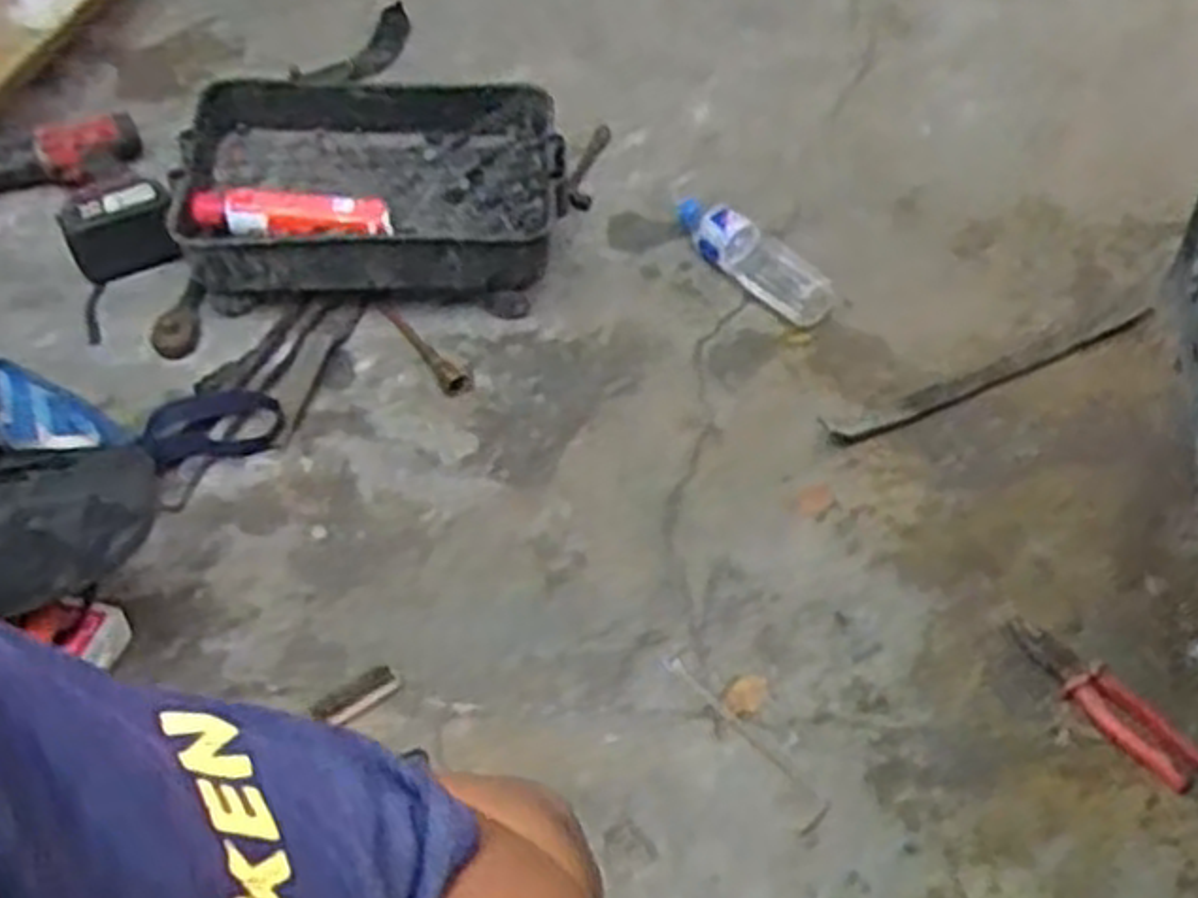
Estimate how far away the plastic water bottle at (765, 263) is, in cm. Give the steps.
Opposite edges: (678, 200), (827, 315)
Physical size ≈ 21.2 cm
Apparent size = √((827 - 678)² + (315 - 200)²) = 188 px
Focal length ≈ 1320 px
Depth = focal length × physical size / apparent size = 1320 × 21.2 / 188 = 148.9 cm
